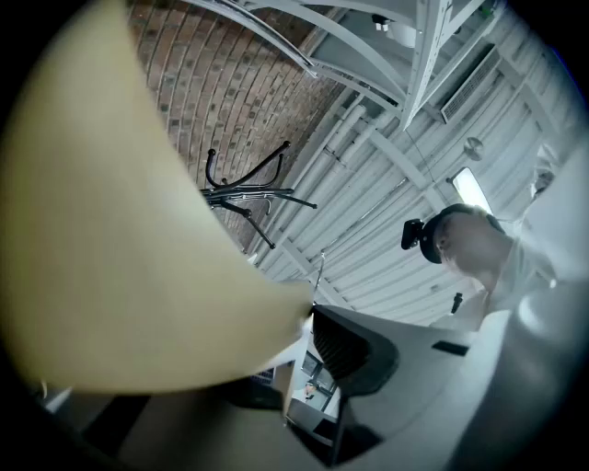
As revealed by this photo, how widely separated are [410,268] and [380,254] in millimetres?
449

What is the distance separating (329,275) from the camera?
7.319 ft

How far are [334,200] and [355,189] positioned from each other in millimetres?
294

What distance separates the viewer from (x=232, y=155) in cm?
79.3

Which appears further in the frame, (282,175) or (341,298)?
(341,298)

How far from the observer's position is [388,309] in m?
1.844

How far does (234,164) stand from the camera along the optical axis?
86.0 centimetres

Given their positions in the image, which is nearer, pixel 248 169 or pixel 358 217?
pixel 248 169

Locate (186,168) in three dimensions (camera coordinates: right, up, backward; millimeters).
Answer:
(-617, 383, -615)

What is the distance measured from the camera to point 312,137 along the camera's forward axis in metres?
1.222

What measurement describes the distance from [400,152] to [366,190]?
556 mm

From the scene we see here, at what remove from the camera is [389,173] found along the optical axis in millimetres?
1241

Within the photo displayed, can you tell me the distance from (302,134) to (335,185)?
0.732 m

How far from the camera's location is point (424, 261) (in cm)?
133.3

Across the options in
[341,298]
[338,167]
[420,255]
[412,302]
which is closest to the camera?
[338,167]

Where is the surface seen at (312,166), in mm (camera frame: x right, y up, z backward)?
(162, 700, -1278)

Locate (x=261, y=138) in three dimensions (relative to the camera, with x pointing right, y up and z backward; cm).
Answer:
(-24.1, 69.5, -84.4)

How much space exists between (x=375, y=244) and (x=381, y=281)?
611mm

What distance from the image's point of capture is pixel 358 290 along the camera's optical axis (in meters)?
2.029

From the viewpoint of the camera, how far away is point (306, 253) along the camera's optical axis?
2294 mm

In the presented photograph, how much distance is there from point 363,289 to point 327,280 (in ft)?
1.999

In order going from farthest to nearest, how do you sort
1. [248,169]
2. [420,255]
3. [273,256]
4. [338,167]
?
[273,256]
[420,255]
[338,167]
[248,169]

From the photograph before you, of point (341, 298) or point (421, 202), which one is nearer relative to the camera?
point (421, 202)
